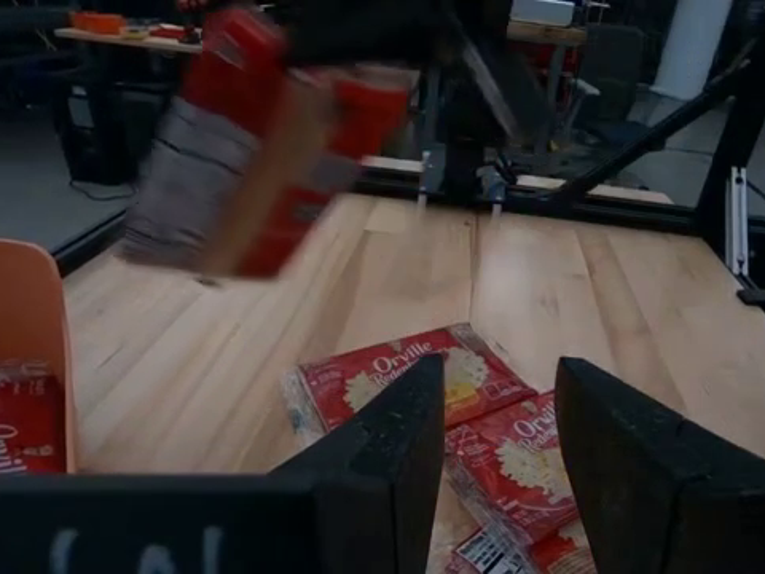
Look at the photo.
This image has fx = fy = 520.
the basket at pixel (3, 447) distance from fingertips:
31.7 cm
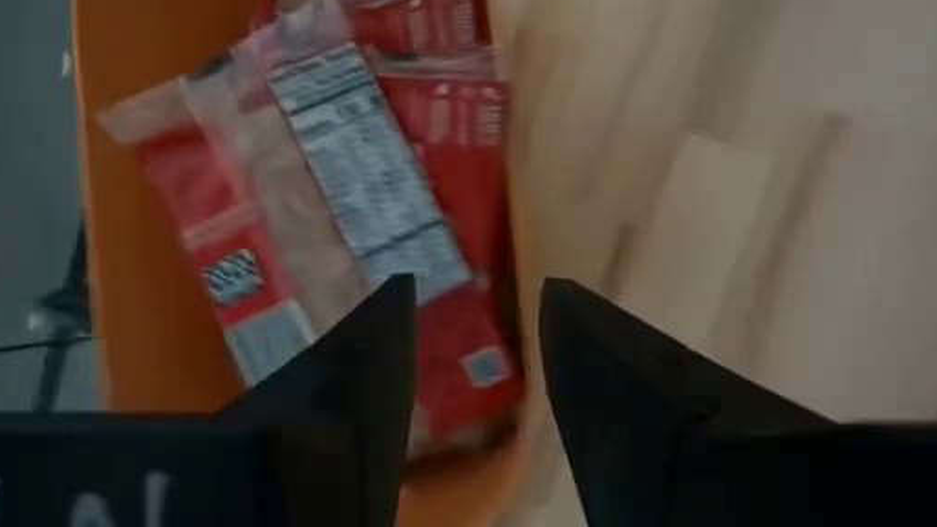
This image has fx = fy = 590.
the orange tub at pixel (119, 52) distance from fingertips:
23.2 cm
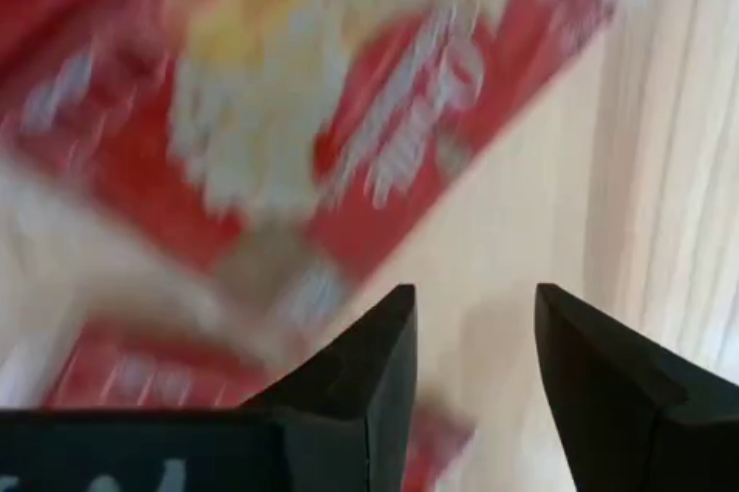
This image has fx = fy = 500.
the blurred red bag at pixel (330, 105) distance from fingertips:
7.2 cm
